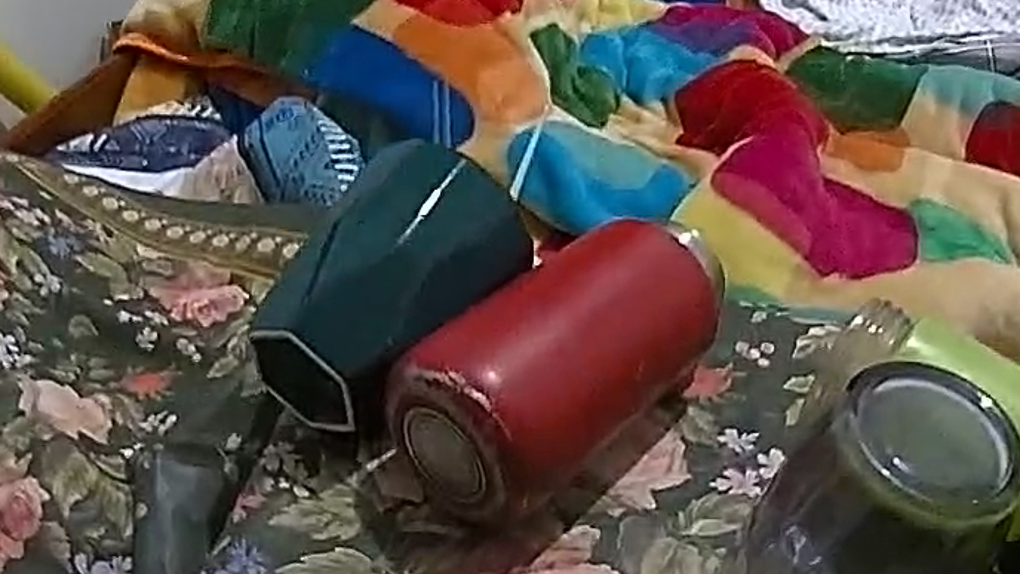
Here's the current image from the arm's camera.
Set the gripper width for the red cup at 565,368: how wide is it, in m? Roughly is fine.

0.06 meters

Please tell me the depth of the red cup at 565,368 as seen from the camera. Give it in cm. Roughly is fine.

26 centimeters

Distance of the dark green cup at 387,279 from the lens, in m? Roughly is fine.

0.27 meters

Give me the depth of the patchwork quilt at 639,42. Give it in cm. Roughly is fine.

80 centimeters

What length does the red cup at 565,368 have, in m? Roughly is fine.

0.12 meters

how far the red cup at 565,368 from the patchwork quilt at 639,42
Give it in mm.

618 millimeters

